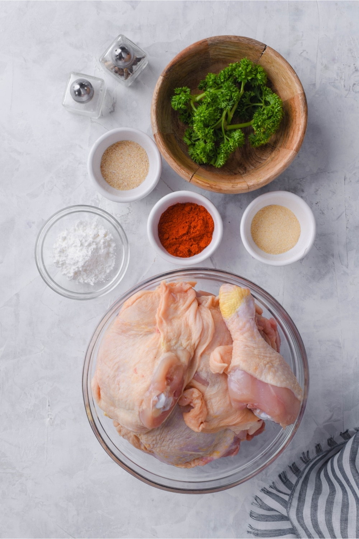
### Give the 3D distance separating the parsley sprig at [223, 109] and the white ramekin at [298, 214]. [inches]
~5.1 inches

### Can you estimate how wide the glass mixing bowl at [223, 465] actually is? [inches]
~8.6 inches

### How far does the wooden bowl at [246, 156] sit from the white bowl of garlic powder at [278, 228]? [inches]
~3.2 inches

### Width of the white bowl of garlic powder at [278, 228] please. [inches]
~3.0 inches

